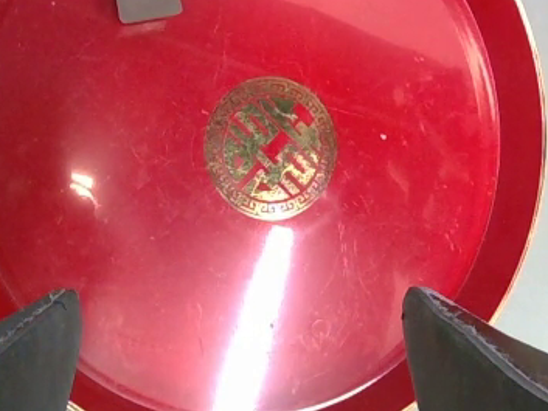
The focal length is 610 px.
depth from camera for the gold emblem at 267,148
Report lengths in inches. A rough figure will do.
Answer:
12 inches
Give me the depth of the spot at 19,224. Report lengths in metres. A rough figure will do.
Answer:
0.26 metres
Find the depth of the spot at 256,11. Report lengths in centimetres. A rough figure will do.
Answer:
30 centimetres
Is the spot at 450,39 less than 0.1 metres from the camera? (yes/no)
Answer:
no
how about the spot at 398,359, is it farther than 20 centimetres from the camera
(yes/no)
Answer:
yes
